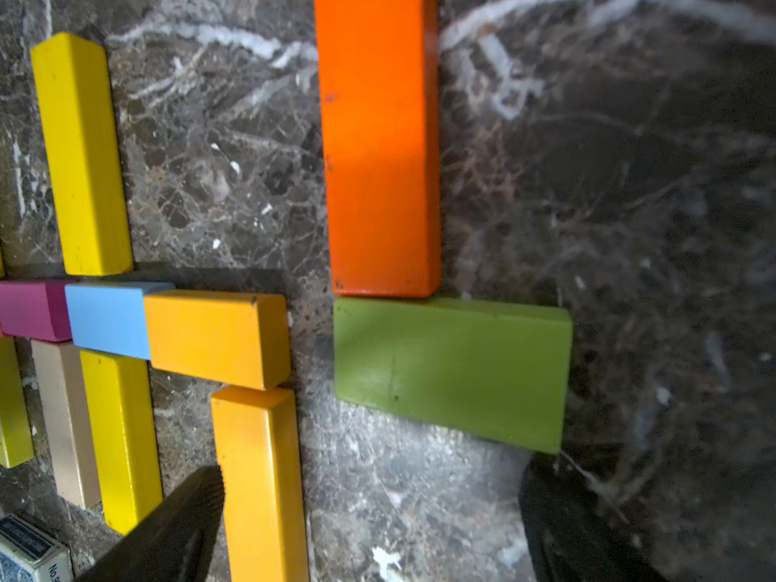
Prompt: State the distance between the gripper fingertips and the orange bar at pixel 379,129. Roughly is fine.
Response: about 3 inches

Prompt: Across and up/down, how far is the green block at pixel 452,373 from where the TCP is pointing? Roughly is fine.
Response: right: 1 inch, up: 1 inch

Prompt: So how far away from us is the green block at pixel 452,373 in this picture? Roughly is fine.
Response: about 3 inches

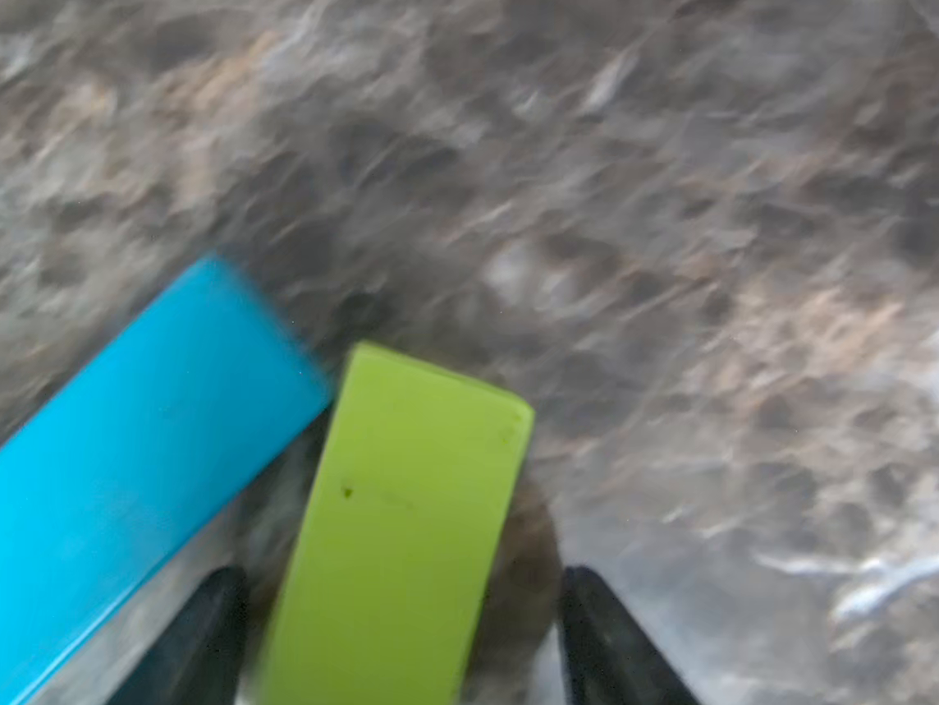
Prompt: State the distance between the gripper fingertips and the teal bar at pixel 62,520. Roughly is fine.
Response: about 2 inches

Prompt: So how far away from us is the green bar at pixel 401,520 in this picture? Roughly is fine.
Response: about 3 inches

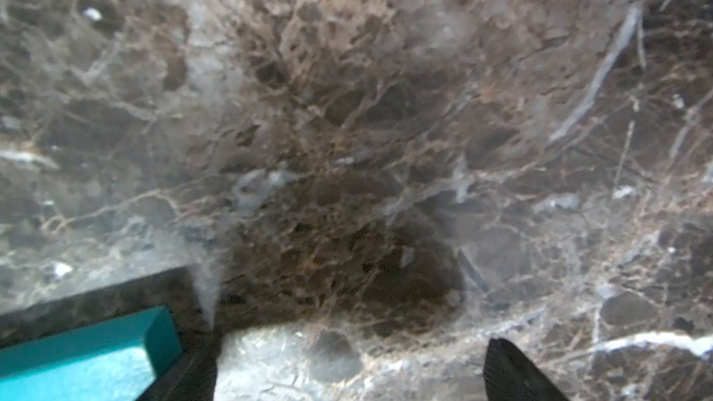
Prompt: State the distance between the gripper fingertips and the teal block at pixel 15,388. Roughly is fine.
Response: about 3 inches

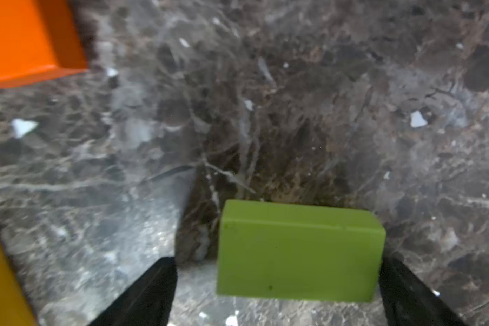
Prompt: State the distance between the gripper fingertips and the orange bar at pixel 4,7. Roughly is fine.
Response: about 5 inches

